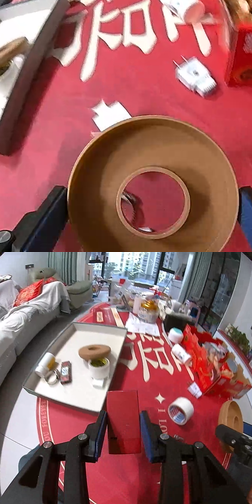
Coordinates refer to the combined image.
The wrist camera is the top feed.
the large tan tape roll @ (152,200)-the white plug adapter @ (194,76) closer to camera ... the large tan tape roll
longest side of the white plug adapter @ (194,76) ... 0.050 metres
